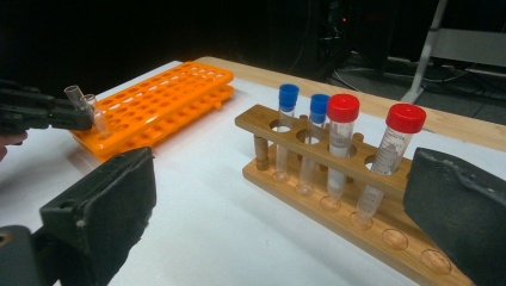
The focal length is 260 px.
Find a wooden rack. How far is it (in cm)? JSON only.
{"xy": [390, 236], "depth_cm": 21.8}
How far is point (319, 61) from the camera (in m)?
1.73
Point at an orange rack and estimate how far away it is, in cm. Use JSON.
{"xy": [152, 109], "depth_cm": 36.6}
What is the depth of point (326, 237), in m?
0.24
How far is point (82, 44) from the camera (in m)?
1.00
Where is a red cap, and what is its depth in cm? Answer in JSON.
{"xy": [343, 105], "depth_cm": 17.0}
